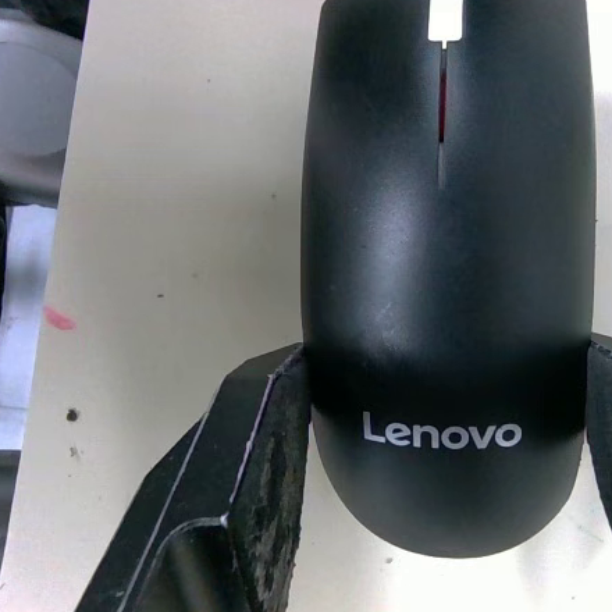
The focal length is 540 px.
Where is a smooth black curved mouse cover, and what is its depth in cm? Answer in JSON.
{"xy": [448, 262], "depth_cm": 8.4}
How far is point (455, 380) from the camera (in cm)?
8.3
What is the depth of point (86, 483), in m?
0.140
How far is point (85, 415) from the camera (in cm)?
14.1
